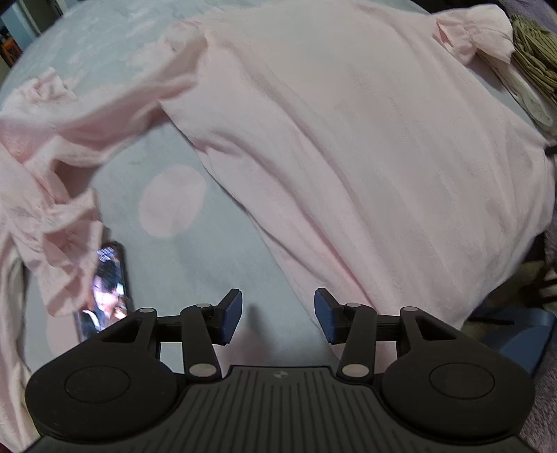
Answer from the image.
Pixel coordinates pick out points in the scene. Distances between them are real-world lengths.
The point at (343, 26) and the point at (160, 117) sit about 0.316 meters from each other.
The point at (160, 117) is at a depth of 0.242 meters.
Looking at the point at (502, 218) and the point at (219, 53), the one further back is the point at (219, 53).
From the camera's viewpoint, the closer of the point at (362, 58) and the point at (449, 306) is the point at (449, 306).
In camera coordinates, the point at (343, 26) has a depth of 0.310 meters.
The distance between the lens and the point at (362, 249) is 0.187 meters.
